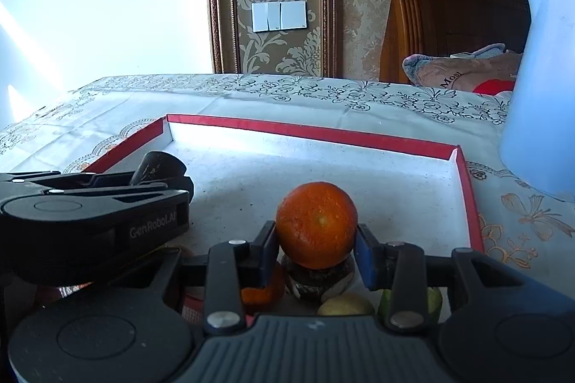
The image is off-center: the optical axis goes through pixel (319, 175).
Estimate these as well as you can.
position of the pale blue kettle wrt camera, x right, y down, z forward, units mm?
[238, -24, 227]
